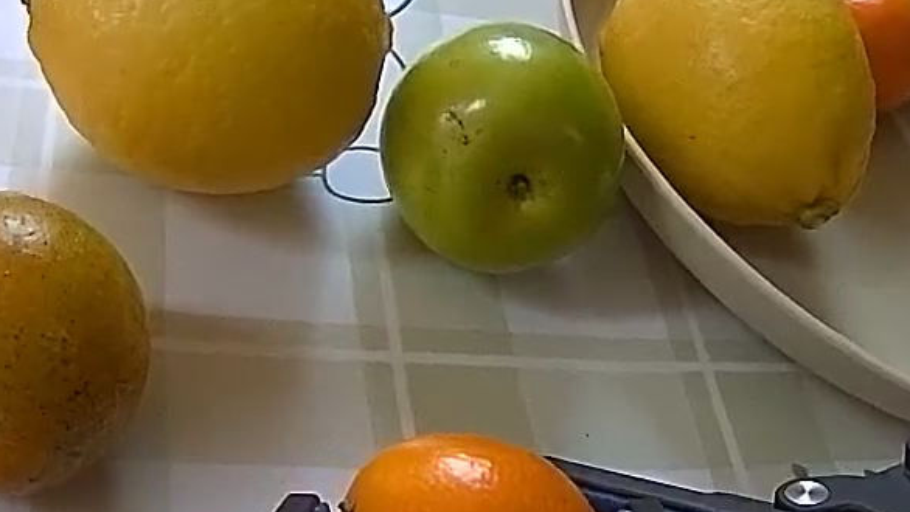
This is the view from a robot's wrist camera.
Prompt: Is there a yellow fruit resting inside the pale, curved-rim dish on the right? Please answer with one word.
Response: Yes

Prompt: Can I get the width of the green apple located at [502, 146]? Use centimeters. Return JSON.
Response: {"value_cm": 4.3}

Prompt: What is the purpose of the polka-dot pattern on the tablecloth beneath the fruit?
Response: The tablecloth does not have polka dots; it has a plaid pattern of crossing bands.

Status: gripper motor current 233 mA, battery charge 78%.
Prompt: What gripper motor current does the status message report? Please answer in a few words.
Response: 233 mA

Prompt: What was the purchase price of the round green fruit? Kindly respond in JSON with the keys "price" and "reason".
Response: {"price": null, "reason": "The price cannot be determined from the photo."}

